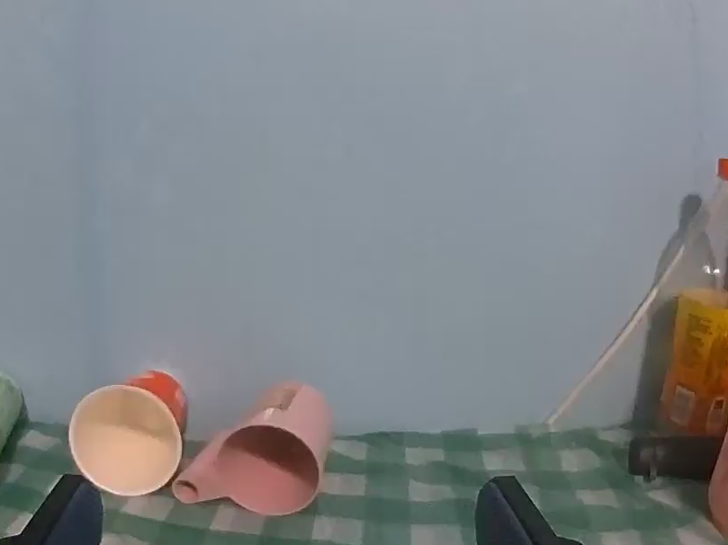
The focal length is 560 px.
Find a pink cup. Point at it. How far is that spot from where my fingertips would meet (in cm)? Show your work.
Where the fingertips would meet: pixel (295, 492), depth ≈ 12.9 cm
Pink cup: pixel (265, 463), depth ≈ 40.9 cm
Forward = object depth − fingertip depth = 40.9 − 12.9 = 28.0 cm
Right of the fingertips ≈ -2.1 cm
Down from the fingertips ≈ 5.7 cm
Straight-line distance = √(forward² + right² + down²) = √(28.0² + (-2.1)² + 5.7²) = 28.7 cm
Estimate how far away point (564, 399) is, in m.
0.475
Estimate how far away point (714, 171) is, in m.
0.398
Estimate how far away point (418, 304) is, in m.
0.456
